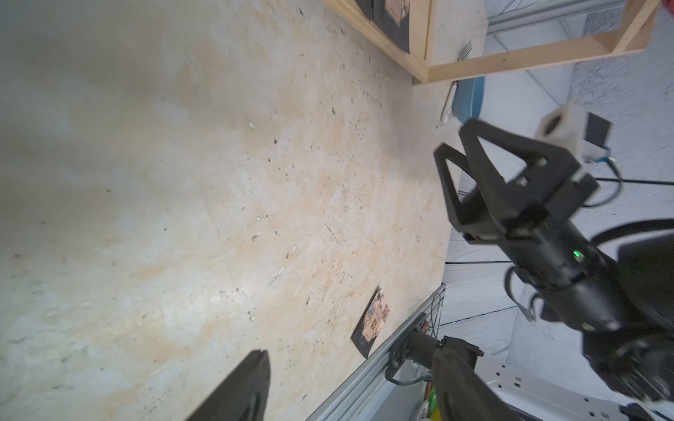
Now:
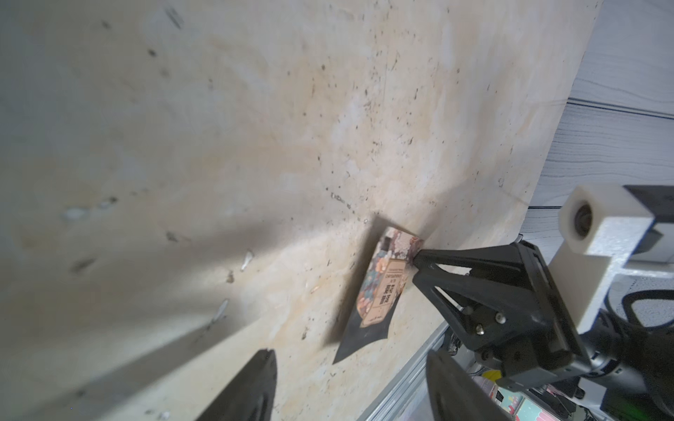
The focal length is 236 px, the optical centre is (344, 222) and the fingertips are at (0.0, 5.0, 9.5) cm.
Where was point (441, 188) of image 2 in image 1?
[378, 234]
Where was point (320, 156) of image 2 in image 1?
[324, 210]
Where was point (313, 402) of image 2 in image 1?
[305, 357]
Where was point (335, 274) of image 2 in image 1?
[324, 270]
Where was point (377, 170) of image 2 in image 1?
[346, 219]
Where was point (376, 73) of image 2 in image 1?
[347, 179]
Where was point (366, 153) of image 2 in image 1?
[341, 210]
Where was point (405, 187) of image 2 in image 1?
[359, 229]
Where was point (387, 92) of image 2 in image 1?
[351, 186]
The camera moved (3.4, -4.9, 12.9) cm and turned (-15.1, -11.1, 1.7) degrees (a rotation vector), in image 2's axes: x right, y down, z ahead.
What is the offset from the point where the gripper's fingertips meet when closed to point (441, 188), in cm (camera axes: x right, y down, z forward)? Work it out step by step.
Match in image 1: (378, 234)
Lens distortion: small, but non-square pixels can throw off triangulation
Depth by eye ~ 19.3 cm
Right of the camera = (x - centre x) * depth / focal length = (441 - 344) * 19.3 / 236 = 7.9 cm
Down from the camera = (y - centre y) * depth / focal length = (188 - 222) * 19.3 / 236 = -2.8 cm
Offset = (right, down, depth) - fingertips = (7.9, -2.8, 19.3) - (0.0, 5.0, 9.5) = (7.9, -7.8, 9.8) cm
Would the fingertips close on that exact spot? no
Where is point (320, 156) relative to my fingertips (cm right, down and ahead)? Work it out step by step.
Match in image 1: (324, 210)
Lens distortion: small
Without the rotation = (324, 210) rotated by (15.1, 11.1, -1.7) degrees = (369, 145)
Parallax in x = 369 - 320 = 49 px
Pixels from centre = 369 - 344 = 25 px
Depth = (focal length * move right - pixels from centre * move ahead) / parallax = (236 * 3.4 - 25 * 12.9) / 49 = (802.4 - 322.5) / 49 = 479.9 / 49 = 9.8 cm
Right of the camera = (x - centre x) * depth / focal length = (320 - 344) * 9.8 / 236 = -1.0 cm
Down from the camera = (y - centre y) * depth / focal length = (156 - 222) * 9.8 / 236 = -2.7 cm
Offset = (right, down, depth) - fingertips = (-1.0, -2.7, 9.8) - (0.0, 5.0, 9.5) = (-1.0, -7.7, 0.3) cm
Would the fingertips close on that exact spot? no
